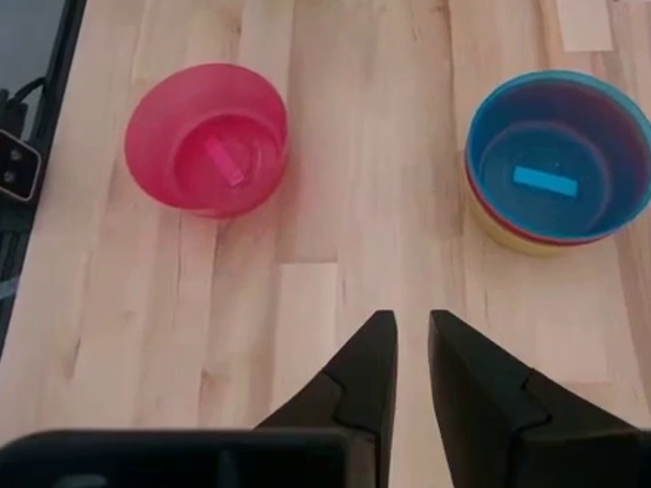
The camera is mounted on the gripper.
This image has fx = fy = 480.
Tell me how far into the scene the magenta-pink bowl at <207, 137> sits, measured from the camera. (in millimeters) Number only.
395
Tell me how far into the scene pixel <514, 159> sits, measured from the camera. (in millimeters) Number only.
335
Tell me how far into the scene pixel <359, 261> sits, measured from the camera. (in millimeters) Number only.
348
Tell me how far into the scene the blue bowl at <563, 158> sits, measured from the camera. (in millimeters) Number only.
331
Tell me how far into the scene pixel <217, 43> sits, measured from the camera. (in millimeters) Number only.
434
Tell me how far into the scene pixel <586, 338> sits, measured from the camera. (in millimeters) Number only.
310
